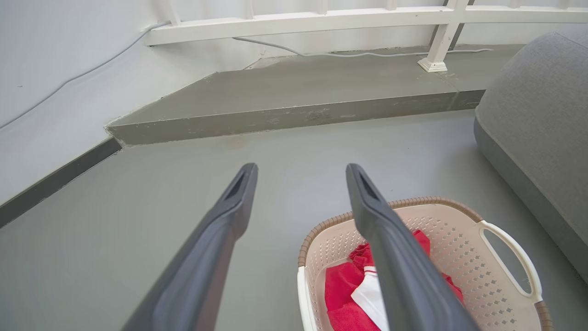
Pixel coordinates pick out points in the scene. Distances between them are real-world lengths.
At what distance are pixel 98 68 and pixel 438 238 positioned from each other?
0.801m

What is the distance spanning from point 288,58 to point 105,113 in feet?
1.956

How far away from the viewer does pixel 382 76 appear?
719 millimetres

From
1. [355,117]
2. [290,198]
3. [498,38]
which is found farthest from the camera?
[498,38]

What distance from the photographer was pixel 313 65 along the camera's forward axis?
77.7 cm

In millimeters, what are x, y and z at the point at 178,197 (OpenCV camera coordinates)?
(-271, 95, 524)

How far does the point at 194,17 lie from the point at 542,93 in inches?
31.77

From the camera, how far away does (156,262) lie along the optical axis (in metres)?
0.426

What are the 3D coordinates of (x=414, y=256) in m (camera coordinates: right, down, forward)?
(0.033, 0.027, 0.060)

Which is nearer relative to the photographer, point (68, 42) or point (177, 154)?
point (68, 42)

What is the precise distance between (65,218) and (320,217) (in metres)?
0.587

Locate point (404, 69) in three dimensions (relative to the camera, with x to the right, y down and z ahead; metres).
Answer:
(0.375, -0.297, 0.747)

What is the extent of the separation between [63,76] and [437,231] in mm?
813

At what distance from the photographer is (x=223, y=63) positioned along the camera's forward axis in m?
0.772

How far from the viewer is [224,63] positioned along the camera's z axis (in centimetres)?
77.3

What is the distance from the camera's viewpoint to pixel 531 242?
16.58 inches

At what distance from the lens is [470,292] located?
1.111 feet

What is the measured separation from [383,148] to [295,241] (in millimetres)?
347

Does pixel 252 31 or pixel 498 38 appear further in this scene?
pixel 498 38

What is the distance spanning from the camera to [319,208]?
49.4cm

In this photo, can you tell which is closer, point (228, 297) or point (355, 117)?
point (228, 297)

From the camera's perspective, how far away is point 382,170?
557mm

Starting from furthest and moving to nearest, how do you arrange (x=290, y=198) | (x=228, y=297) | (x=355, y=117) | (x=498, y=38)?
(x=498, y=38) > (x=355, y=117) > (x=290, y=198) > (x=228, y=297)
